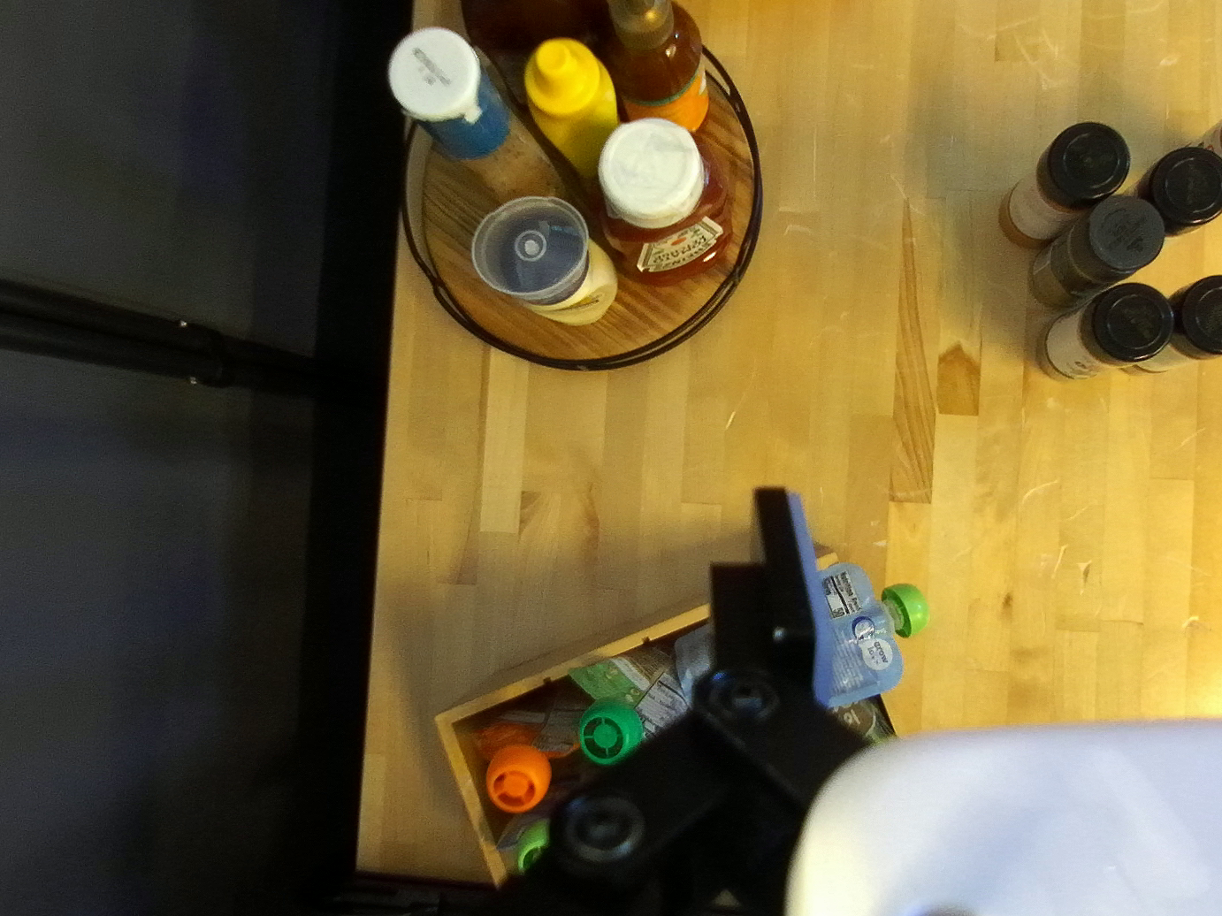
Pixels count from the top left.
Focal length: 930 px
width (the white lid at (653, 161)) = 5.2cm.
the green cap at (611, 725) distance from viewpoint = 48.6cm.
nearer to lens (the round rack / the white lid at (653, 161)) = The white lid.
